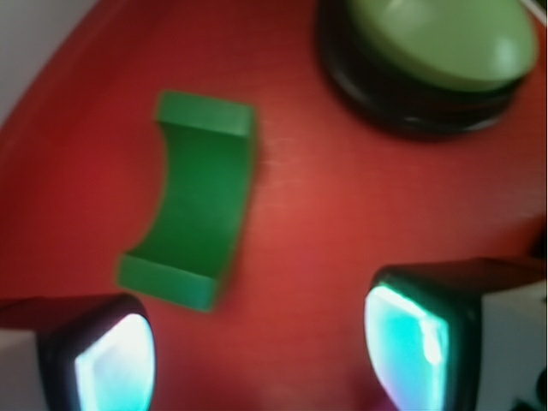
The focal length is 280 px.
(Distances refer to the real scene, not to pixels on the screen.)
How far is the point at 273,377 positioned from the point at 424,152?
0.109 metres

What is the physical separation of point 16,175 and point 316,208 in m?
0.135

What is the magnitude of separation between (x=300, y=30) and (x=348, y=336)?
0.130m

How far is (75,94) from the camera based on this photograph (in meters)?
0.121

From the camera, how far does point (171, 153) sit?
0.102 meters

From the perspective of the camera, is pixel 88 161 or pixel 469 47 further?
pixel 88 161

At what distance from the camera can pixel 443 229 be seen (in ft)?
0.360

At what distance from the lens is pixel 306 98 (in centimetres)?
11.8

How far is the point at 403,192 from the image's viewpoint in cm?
11.2

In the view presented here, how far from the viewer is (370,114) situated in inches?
4.45

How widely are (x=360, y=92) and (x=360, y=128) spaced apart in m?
0.015

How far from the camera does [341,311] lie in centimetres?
10.9

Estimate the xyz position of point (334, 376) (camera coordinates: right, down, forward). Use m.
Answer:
(0.029, 0.065, 0.107)

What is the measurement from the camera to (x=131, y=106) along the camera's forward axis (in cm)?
12.2

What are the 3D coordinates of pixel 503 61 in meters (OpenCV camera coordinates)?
(0.081, -0.050, 0.084)

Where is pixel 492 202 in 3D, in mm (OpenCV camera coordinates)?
(96, -3, 109)

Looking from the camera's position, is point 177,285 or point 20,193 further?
point 20,193

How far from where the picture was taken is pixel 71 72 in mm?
120

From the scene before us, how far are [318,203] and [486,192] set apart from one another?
2.76 inches

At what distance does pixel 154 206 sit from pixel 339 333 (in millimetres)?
90
